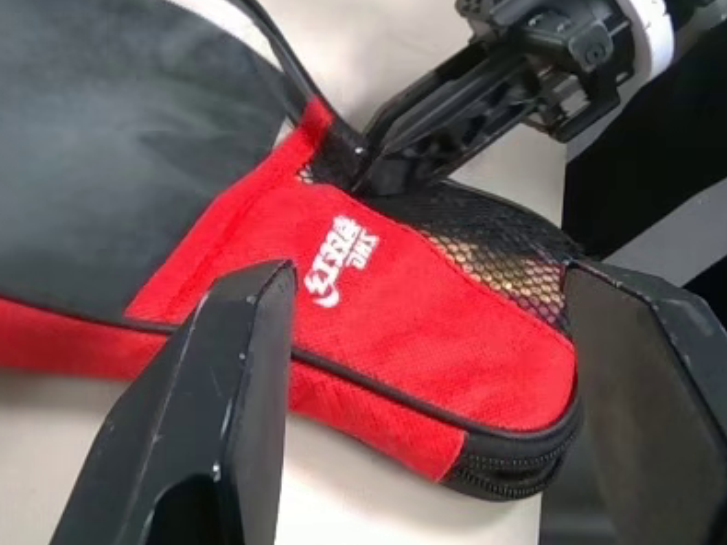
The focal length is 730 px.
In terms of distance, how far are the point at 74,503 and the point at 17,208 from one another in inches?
6.55

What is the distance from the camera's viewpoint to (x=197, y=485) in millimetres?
62

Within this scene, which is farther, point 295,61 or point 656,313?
point 295,61

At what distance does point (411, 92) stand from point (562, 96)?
5.3cm

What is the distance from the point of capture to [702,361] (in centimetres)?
7.1

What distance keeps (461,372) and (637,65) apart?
11.7 centimetres

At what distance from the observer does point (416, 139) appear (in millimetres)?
246

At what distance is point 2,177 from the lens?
0.21 meters

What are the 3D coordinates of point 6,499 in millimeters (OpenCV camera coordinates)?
(-89, 57, 184)

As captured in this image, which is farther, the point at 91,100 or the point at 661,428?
the point at 91,100

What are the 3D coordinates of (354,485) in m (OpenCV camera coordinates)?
(-0.002, 0.062, 0.217)

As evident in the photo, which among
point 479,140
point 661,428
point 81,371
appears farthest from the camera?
point 479,140

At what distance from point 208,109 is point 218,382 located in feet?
0.66

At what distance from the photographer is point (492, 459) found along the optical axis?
215 mm

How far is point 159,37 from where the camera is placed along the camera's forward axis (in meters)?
0.26

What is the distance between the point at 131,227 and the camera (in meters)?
0.22

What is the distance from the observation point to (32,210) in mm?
208

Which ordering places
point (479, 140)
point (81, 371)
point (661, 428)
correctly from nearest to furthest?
point (661, 428)
point (81, 371)
point (479, 140)

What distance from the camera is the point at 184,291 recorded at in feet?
0.69

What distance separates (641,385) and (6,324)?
0.499ft

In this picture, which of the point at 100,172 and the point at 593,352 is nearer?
the point at 593,352

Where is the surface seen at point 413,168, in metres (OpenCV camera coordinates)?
(0.018, -0.037, 0.257)

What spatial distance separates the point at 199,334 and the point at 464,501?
170 mm
